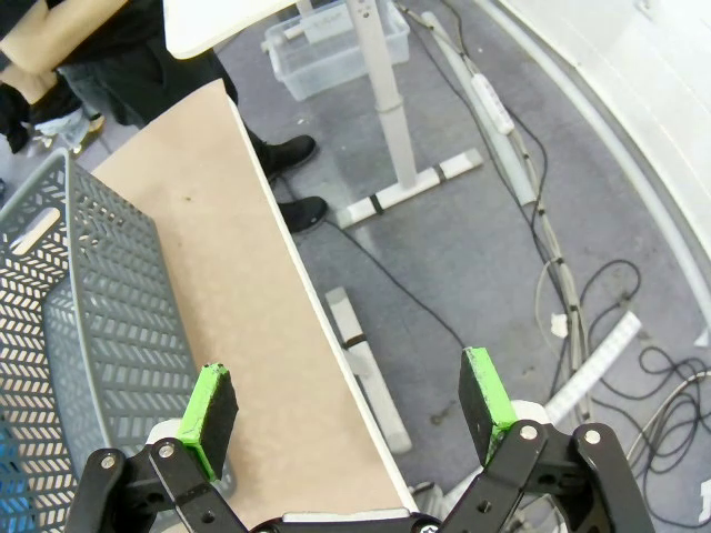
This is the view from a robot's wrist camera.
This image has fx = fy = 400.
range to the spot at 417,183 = 1232 millimeters
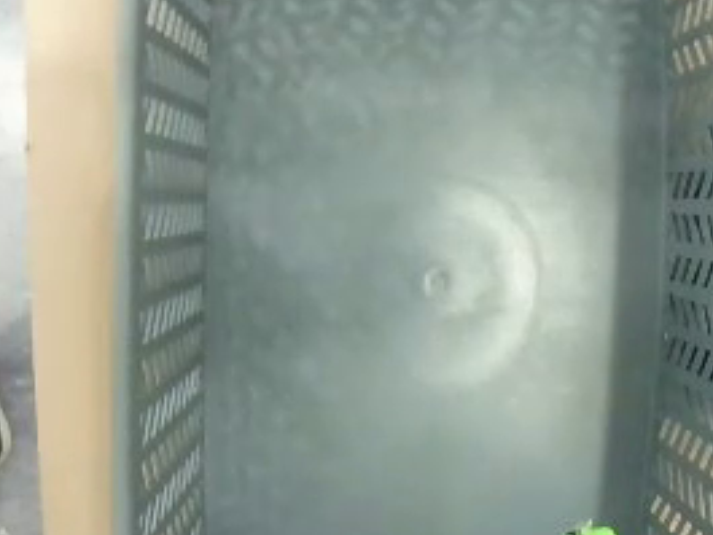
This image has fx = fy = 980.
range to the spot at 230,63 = 406 millimeters
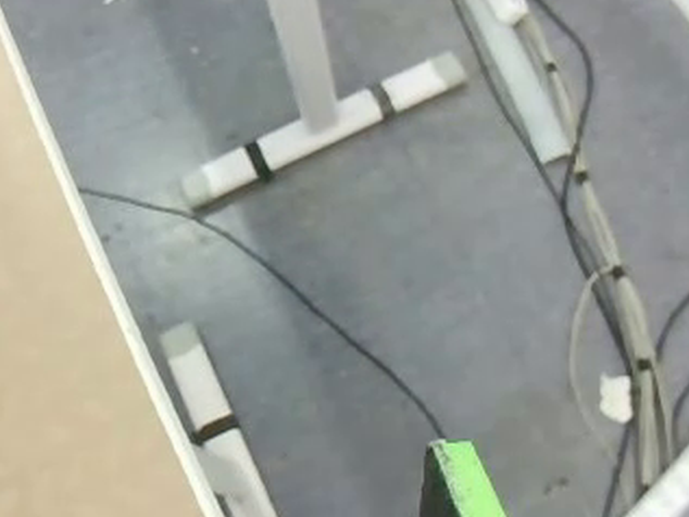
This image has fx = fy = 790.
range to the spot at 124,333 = 298 millimeters
